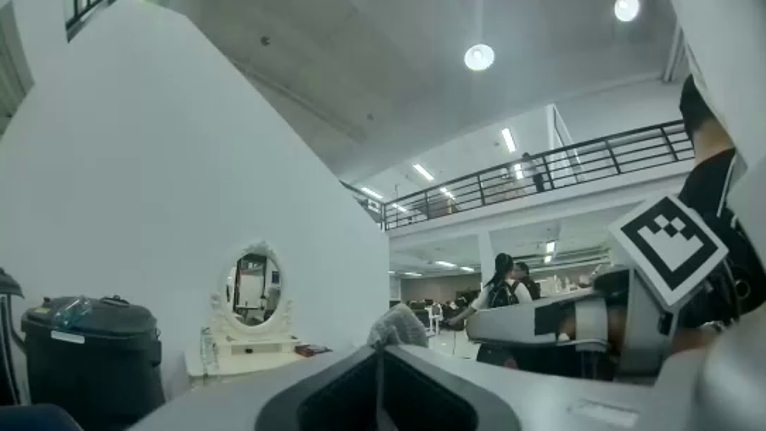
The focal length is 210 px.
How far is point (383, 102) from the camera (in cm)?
416.7
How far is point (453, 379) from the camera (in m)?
0.07
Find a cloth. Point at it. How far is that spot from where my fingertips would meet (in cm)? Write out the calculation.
Where the fingertips would meet: at (388, 343), depth ≈ 11.0 cm
Cloth: at (397, 328), depth ≈ 11.3 cm
Ahead = object depth - fingertip depth = 11.3 - 11.0 = 0.3 cm
Right of the fingertips ≈ 0.5 cm
Down from the fingertips ≈ -0.7 cm
Distance = sqrt(ahead^2 + right^2 + down^2) = sqrt(0.3^2 + 0.5^2 + (-0.7)^2) = 0.9 cm
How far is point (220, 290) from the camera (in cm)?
129.8
